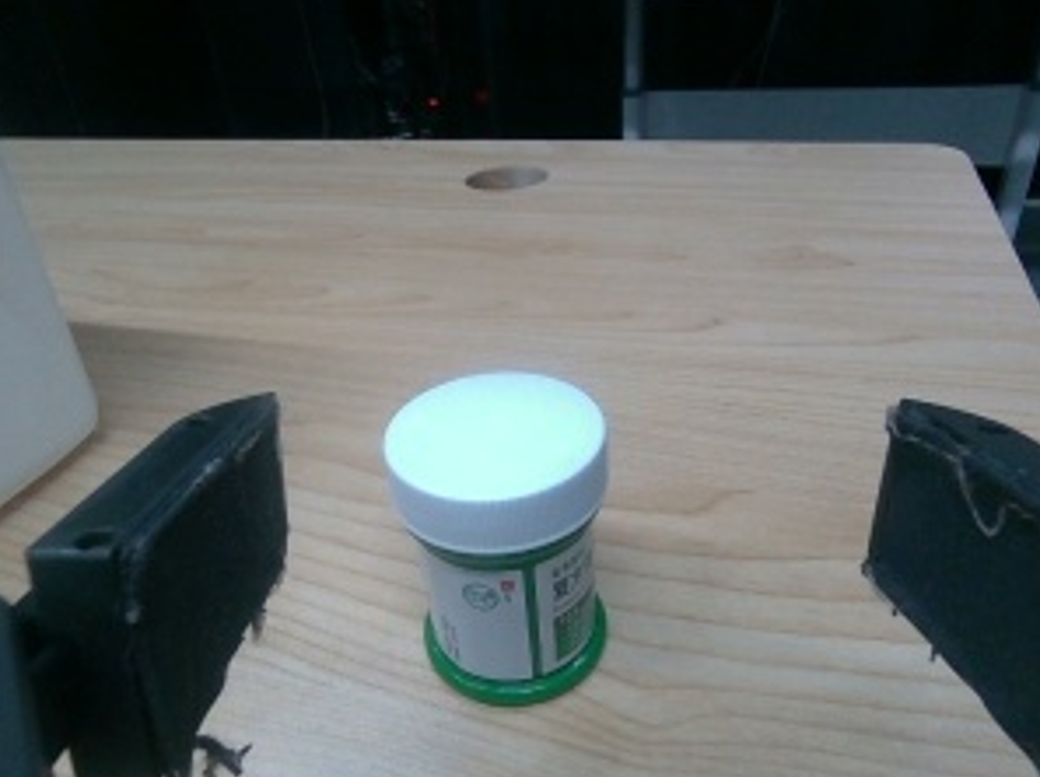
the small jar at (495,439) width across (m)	0.031
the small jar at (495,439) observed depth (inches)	5.5
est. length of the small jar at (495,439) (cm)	6.5
